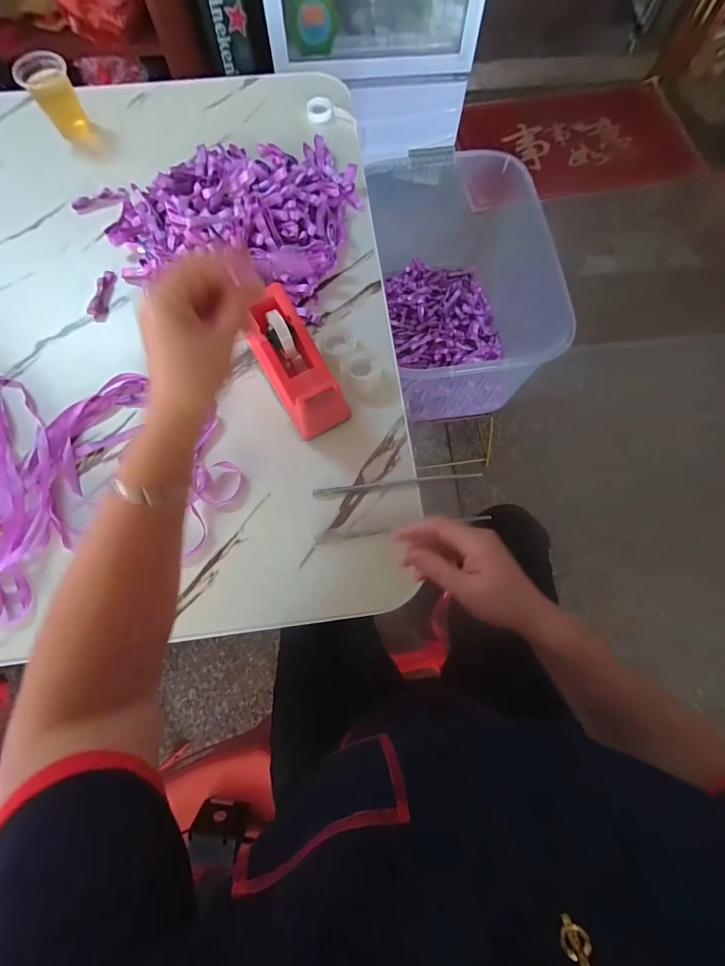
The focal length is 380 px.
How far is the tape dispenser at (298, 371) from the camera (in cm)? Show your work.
Edge pixels: (258, 303), (330, 430)
Physical size ~ 15.2 cm
Size in pixels = sqrt((330 - 258)**2 + (430 - 303)**2) = 146 px
Distance from the camera = focal length * physical size / size in pixels = 380 * 15.2 / 146 = 39.6 cm
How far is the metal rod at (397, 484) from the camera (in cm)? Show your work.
Edge pixels: (312, 495), (482, 474)
Physical size ~ 18.3 cm
Size in pixels = sqrt((482 - 312)**2 + (495 - 474)**2) = 171 px
Distance from the camera = focal length * physical size / size in pixels = 380 * 18.3 / 171 = 40.7 cm
